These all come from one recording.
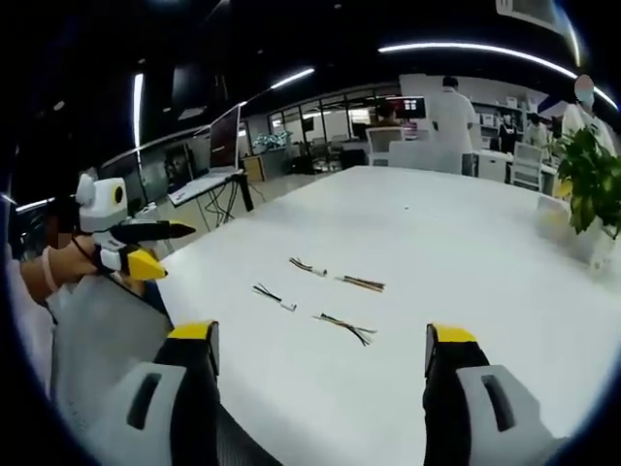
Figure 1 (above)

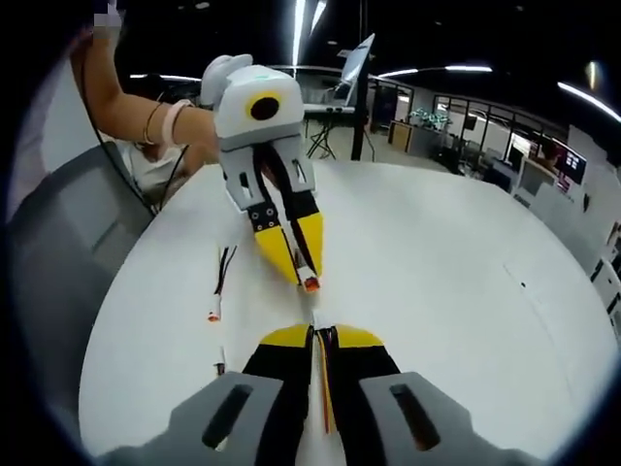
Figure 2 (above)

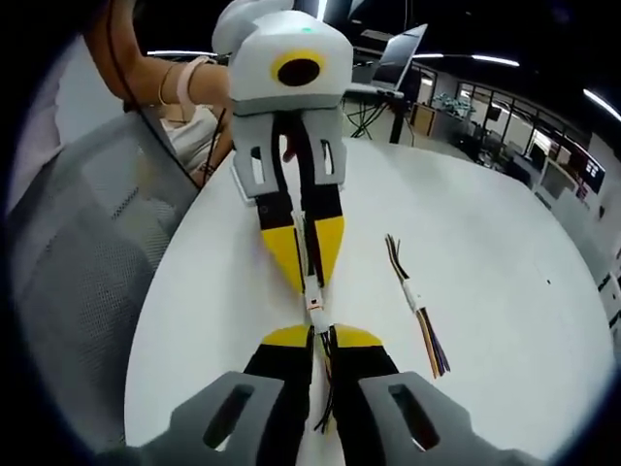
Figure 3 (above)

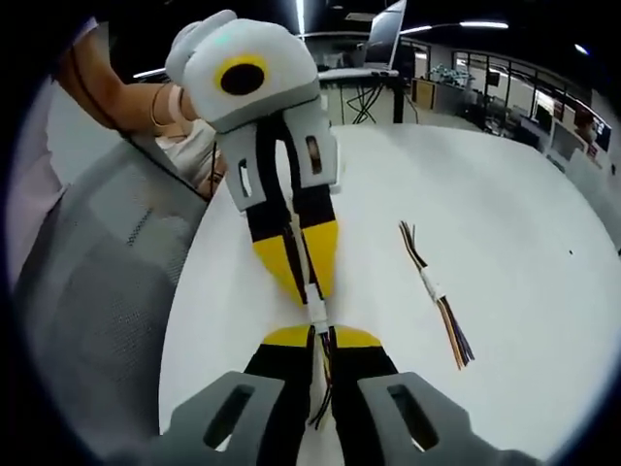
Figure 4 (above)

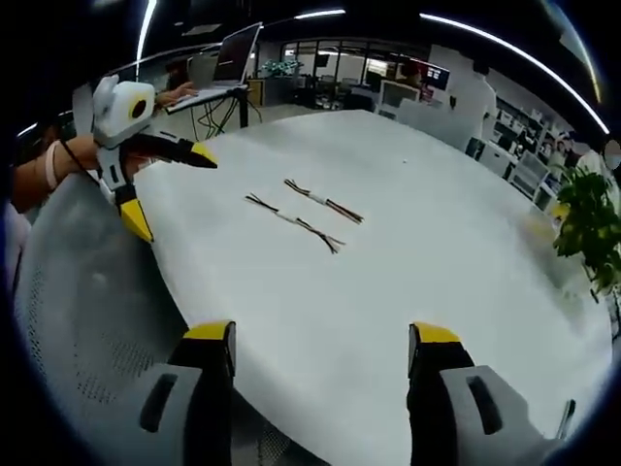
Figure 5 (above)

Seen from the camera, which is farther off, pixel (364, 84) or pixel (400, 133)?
Pixel (364, 84)
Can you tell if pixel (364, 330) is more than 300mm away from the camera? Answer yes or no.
No
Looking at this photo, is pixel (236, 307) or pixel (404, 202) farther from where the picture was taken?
Pixel (404, 202)
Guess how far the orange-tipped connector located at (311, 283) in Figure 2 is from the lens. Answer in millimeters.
154mm
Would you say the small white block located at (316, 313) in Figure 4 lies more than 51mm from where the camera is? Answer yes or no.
Yes
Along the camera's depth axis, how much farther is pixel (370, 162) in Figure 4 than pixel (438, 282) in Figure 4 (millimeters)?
166mm
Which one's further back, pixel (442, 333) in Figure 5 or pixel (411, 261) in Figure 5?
Pixel (411, 261) in Figure 5
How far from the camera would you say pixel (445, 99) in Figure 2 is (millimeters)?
3648mm
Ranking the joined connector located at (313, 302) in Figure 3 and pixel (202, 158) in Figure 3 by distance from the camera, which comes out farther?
Pixel (202, 158) in Figure 3
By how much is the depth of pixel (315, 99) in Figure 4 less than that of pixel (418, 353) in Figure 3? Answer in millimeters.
23mm
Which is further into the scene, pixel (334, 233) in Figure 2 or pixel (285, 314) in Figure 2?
Pixel (334, 233) in Figure 2
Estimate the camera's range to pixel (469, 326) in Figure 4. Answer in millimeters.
126mm
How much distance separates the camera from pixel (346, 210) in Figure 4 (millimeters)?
242mm
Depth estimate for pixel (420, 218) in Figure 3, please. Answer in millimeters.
262mm
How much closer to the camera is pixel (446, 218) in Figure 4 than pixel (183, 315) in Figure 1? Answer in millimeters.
68mm
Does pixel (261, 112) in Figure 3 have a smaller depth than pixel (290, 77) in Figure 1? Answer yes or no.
Yes
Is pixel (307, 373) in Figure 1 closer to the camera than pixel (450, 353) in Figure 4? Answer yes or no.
No
